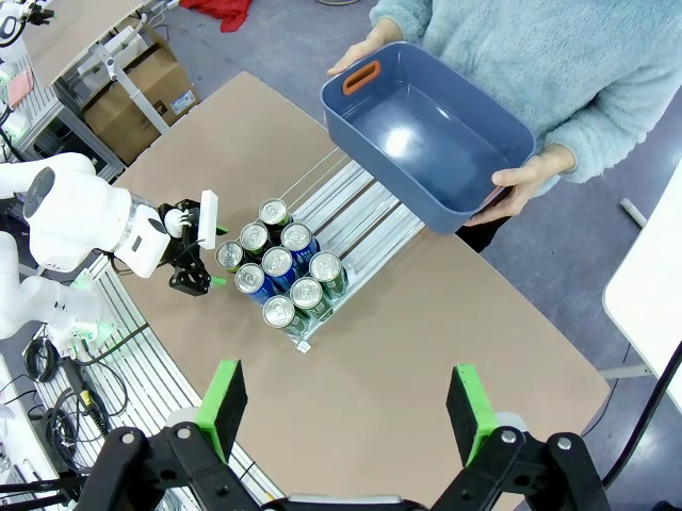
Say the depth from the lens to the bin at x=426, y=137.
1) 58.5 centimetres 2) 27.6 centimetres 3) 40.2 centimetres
1
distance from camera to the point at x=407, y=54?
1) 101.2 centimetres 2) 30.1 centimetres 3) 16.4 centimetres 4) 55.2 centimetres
4
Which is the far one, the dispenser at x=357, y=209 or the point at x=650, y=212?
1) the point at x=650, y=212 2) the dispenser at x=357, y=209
1
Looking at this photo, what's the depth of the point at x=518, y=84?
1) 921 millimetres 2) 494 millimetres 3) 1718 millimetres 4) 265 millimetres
2
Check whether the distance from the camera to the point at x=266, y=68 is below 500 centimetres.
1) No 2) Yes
2
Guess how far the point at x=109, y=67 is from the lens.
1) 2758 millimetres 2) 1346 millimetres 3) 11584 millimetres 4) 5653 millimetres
2
